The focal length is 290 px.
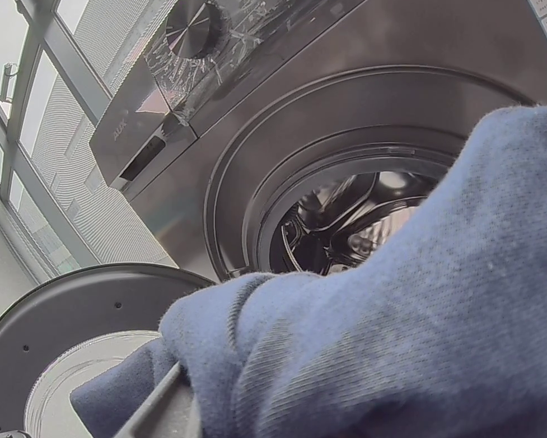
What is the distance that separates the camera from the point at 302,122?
0.253 m

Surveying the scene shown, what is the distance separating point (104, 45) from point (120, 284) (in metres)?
1.430

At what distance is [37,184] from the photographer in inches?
81.49

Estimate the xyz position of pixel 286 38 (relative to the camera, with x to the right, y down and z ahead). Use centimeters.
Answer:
(1.4, -14.2, 20.5)

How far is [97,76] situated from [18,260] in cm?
284.9

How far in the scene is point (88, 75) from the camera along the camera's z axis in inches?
47.55

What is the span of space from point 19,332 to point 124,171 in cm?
25.2

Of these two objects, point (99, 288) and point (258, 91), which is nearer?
point (258, 91)

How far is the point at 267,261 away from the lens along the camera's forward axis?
0.368 m

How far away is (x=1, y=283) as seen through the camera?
8.076 feet

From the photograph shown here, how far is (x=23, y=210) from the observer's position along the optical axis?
2.683 metres

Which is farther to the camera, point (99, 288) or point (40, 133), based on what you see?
point (40, 133)

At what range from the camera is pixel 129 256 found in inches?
80.23

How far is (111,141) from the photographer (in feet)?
1.169

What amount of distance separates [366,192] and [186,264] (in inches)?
14.56

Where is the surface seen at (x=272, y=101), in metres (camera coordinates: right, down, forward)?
(0.001, -0.104, 0.247)

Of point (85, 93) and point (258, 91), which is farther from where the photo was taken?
point (85, 93)

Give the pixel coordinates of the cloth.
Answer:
[457, 320]
